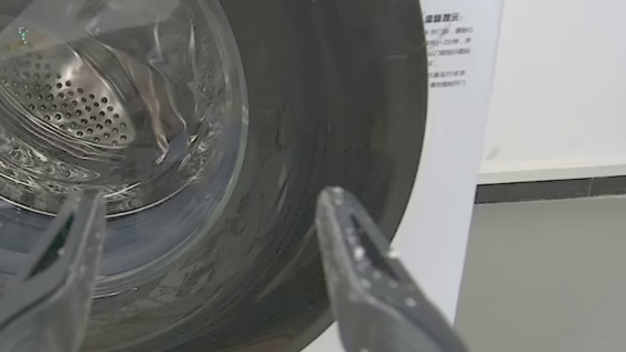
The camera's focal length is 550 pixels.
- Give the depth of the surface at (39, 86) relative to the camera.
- Roughly 14.8 inches
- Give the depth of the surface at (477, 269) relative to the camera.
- Roughly 35.7 inches
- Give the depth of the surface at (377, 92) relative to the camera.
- Roughly 12.1 inches
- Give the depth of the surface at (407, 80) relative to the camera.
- Roughly 12.0 inches
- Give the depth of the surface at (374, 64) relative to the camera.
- Roughly 11.8 inches
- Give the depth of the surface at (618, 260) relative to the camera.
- Roughly 37.0 inches
